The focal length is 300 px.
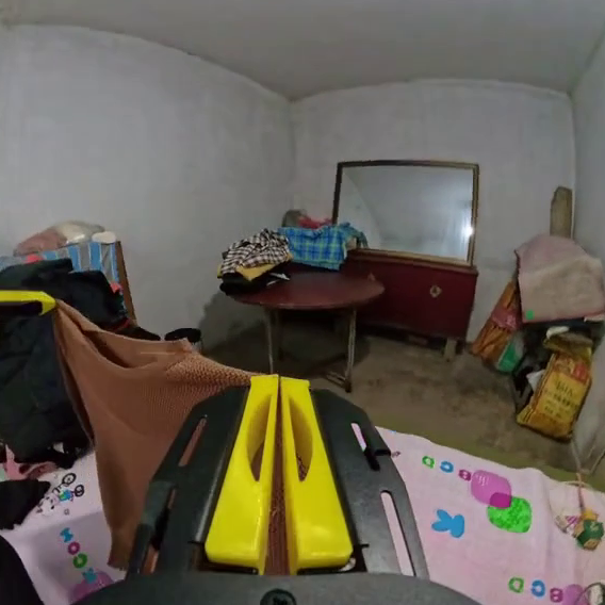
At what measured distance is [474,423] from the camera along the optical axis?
1.783 meters

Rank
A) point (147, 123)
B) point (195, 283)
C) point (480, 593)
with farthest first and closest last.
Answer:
point (195, 283), point (147, 123), point (480, 593)

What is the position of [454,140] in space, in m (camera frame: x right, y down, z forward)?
(1.530, -1.701, 2.691)

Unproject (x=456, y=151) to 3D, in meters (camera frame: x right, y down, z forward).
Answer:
(1.544, -1.577, 2.709)

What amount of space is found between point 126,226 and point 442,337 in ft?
9.348

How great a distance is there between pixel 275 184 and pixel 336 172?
693 mm

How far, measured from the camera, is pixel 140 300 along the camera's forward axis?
2.046m

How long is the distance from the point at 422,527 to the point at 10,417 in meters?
1.094

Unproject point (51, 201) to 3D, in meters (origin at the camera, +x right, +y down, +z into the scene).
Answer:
(-1.467, -0.707, 1.396)

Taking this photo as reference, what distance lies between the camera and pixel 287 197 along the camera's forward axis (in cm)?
346.8

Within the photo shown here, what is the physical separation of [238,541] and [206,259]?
2712 mm

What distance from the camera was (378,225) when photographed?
3.211 m

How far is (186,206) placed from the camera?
2.333 meters

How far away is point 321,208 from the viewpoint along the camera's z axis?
347.5 cm

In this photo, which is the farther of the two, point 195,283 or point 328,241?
point 328,241

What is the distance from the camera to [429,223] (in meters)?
2.965

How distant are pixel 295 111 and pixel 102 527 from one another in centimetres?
407.3

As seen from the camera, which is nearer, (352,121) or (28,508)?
(28,508)

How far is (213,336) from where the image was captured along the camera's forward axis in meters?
2.770

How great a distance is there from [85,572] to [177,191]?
8.012 feet

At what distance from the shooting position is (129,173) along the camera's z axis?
1.837 metres

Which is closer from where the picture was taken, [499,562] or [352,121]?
[499,562]

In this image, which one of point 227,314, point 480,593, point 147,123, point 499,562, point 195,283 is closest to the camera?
point 480,593
